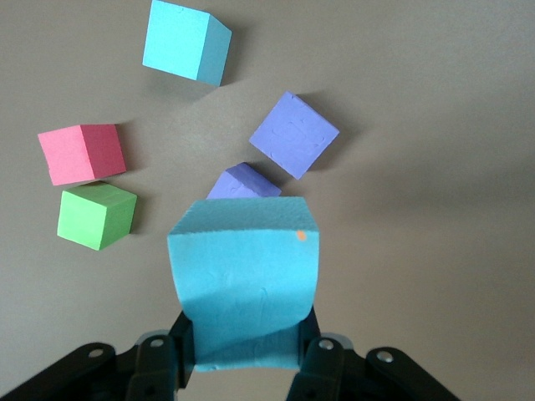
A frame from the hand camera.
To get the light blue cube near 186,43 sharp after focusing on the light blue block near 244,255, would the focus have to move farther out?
yes
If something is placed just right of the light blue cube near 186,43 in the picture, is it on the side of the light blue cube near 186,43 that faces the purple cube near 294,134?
yes
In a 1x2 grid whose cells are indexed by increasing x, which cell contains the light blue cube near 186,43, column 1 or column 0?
column 0
